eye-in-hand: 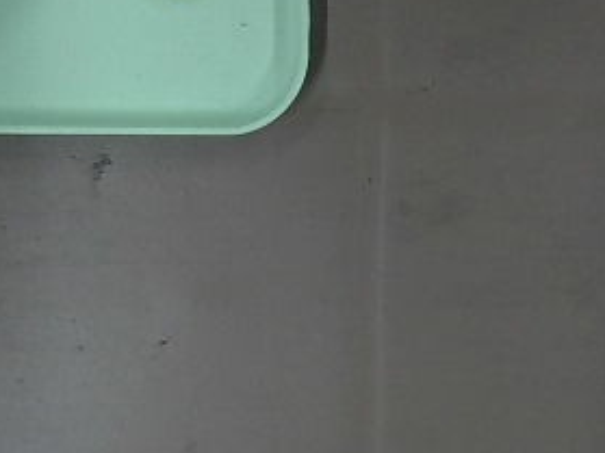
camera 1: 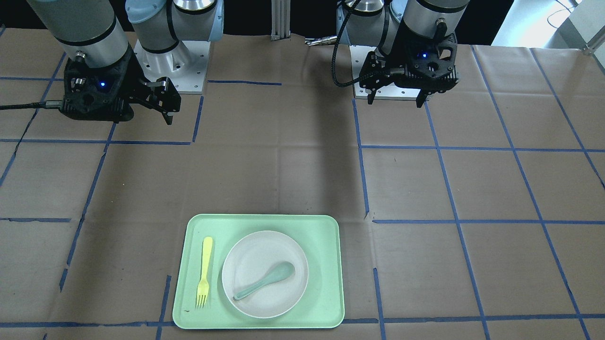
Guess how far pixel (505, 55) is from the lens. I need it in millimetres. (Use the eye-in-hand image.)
roughly 428 mm
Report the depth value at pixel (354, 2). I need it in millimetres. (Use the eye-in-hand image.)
roughly 425 mm
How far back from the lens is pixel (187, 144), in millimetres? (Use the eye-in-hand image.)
roughly 436 mm
